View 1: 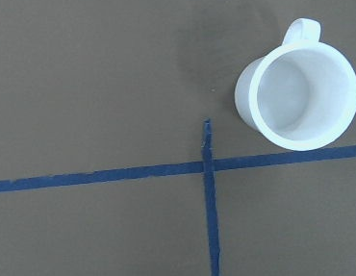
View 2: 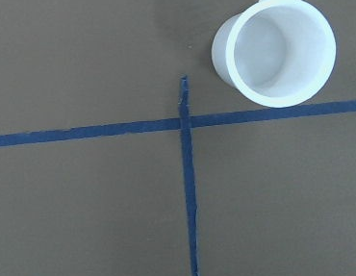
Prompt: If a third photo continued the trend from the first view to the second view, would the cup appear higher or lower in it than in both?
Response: higher

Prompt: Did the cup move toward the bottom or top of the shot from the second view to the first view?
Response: bottom

